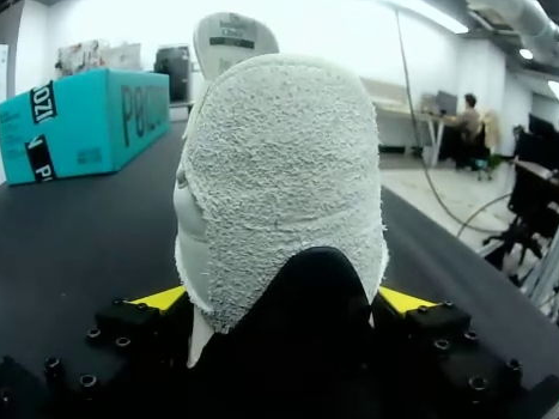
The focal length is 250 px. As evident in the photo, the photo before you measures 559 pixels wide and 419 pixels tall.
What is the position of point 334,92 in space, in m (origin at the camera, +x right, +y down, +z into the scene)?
(0.015, -0.032, 0.062)

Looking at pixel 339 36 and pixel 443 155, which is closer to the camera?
pixel 339 36

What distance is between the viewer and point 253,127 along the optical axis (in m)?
0.060

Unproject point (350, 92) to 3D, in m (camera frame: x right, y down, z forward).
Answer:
(0.020, -0.033, 0.064)

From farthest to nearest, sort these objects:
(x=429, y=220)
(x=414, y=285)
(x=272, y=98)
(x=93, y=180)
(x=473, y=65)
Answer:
(x=473, y=65)
(x=93, y=180)
(x=429, y=220)
(x=414, y=285)
(x=272, y=98)

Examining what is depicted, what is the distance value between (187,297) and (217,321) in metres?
0.027

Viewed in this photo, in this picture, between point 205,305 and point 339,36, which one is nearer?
point 205,305

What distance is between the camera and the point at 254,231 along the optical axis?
6.6cm

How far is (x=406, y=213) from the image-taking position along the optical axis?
0.242m

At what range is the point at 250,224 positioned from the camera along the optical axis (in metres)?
0.066

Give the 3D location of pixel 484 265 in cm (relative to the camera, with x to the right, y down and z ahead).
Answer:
(17.3, 5.0, 16.0)

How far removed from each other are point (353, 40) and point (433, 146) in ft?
6.440

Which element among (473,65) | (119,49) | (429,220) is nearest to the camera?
(429,220)

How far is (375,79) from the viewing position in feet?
10.209

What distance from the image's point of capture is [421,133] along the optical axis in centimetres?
348.5

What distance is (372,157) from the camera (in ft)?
0.231

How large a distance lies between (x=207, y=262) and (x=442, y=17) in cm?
473.8

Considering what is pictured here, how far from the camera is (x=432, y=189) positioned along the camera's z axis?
95.50 inches

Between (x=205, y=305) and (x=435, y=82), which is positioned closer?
(x=205, y=305)

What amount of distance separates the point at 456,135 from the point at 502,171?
1.099 metres

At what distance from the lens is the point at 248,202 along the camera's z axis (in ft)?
0.213

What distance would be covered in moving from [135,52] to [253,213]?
2.985 m
